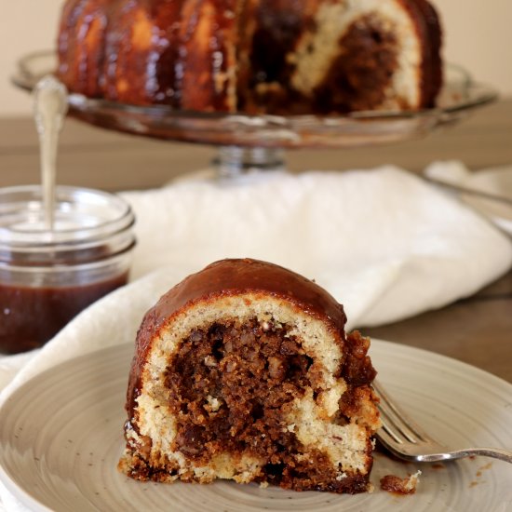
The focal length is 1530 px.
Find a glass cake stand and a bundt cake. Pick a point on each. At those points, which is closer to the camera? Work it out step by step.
Glass cake stand: pixel (266, 128), depth ≈ 81.7 cm
Bundt cake: pixel (249, 385), depth ≈ 57.8 cm
Comparison: 57.8 < 81.7
Closer to the camera: bundt cake
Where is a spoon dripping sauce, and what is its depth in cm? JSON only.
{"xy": [48, 138], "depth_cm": 75.8}
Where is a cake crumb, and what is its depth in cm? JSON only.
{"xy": [400, 483], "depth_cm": 56.9}
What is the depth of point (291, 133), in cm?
82.7
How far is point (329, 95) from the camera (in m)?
0.96
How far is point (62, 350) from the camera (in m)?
0.66
